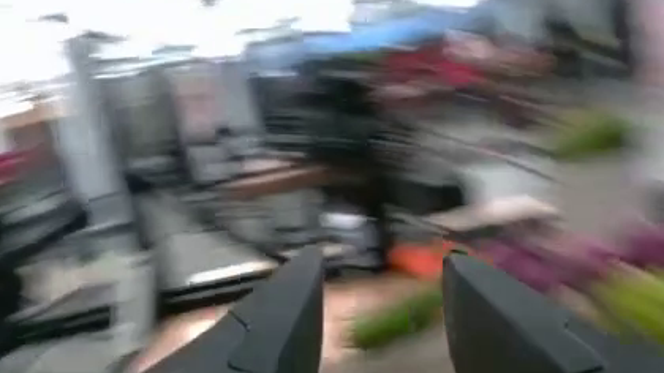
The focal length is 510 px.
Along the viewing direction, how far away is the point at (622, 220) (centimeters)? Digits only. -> 63.4
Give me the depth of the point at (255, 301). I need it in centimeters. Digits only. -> 7.8
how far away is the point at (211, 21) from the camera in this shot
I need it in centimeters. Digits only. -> 264.6
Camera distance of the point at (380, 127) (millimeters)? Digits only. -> 607
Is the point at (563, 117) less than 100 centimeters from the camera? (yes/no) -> yes
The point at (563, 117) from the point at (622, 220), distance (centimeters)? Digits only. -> 14.8
